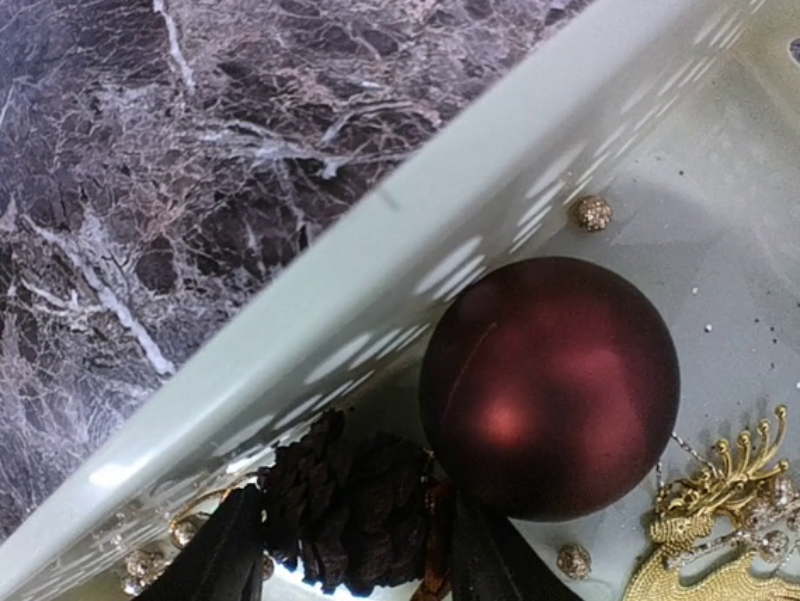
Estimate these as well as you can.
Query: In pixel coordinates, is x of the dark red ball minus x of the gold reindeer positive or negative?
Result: Negative
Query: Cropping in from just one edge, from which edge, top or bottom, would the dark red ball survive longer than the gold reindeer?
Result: Bottom
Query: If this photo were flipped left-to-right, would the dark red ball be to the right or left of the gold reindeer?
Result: Right
